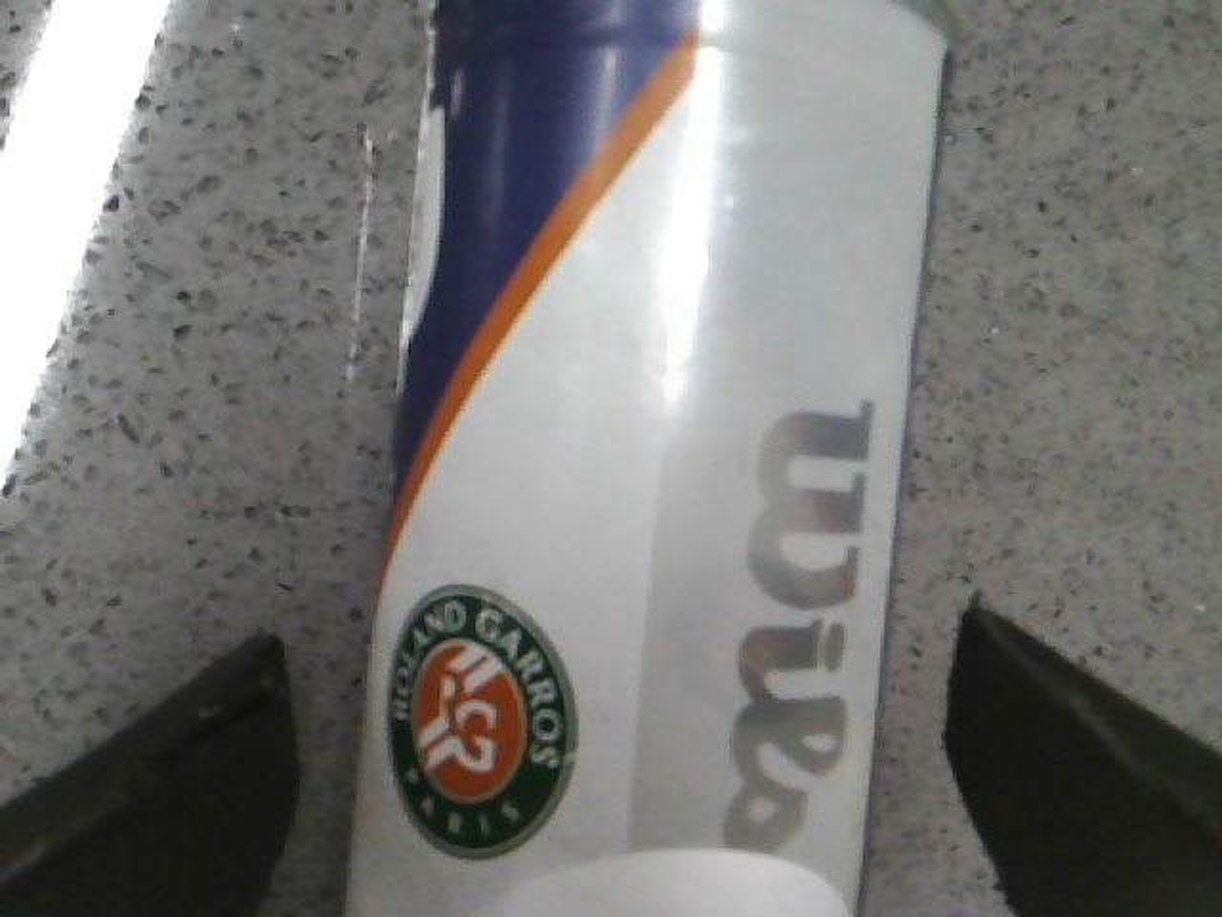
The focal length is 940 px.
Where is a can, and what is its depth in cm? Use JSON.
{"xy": [669, 237], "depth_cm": 9.6}
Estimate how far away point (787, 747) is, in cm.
10.4
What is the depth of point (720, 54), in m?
0.095
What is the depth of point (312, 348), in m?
0.155
